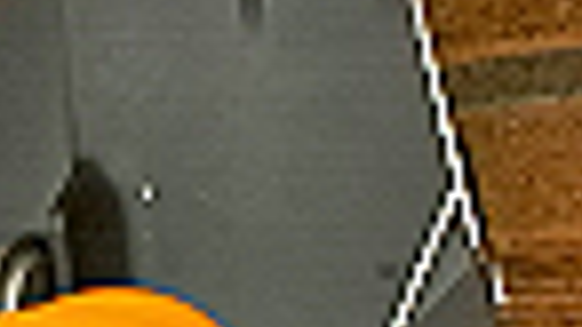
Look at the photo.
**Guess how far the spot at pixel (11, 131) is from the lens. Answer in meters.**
0.490 m.

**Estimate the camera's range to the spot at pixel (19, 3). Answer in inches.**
The spot at pixel (19, 3) sits about 20.3 in away.

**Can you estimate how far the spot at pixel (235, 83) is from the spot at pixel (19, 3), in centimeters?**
19.1 cm

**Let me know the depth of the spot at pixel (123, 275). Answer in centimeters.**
Depth: 42.7 cm.

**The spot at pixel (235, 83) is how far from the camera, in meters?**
It's 0.451 m away.

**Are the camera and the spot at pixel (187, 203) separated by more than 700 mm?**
No.

